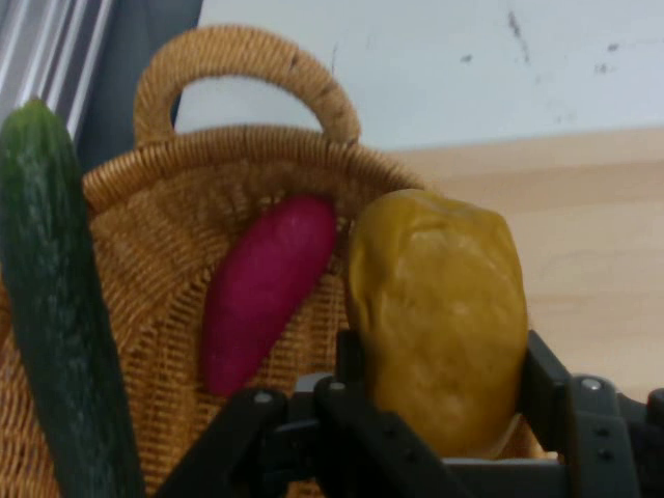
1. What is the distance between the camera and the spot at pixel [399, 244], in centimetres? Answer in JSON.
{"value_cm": 16.1}
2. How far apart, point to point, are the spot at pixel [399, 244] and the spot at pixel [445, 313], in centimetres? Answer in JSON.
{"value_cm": 2.1}
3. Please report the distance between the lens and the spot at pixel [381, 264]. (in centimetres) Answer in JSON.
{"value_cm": 16.1}
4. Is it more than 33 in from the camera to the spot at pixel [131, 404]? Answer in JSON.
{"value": false}
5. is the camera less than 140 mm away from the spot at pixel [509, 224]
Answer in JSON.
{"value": false}
